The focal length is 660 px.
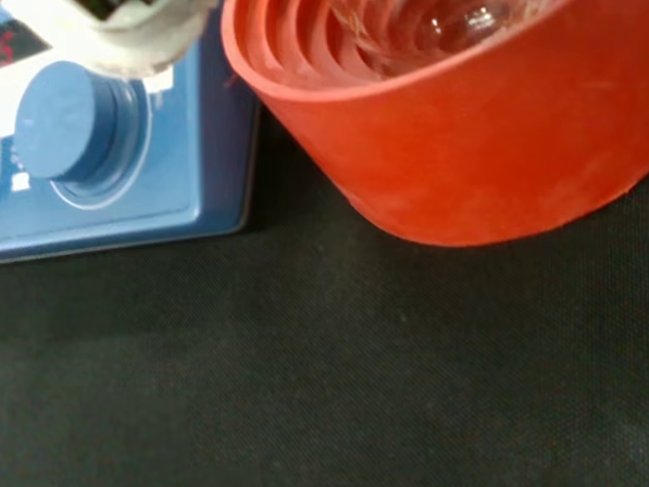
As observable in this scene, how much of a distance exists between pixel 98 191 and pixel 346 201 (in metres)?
0.065

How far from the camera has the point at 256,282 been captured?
0.167 meters

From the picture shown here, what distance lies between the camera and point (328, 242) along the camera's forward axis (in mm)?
161

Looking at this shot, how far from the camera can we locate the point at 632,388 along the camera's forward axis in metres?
0.112

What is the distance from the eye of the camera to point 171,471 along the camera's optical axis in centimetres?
15.2

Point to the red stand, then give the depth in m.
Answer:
(469, 144), 0.112 m

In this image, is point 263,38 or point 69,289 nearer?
point 263,38

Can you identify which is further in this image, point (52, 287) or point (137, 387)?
point (52, 287)

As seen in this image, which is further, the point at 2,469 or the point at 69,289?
the point at 69,289

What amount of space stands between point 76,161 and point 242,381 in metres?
0.066

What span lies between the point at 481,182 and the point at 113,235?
9.8 cm

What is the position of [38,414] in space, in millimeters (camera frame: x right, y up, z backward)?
(-78, -47, -184)

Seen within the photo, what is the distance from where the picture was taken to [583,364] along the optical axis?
117 millimetres

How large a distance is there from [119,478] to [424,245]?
0.296ft

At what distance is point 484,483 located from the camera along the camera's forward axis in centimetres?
11.6

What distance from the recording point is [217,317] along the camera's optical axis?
0.167 meters

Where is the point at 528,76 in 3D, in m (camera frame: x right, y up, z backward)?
(0.031, 0.025, -0.101)

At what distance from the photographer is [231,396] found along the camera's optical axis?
0.153m
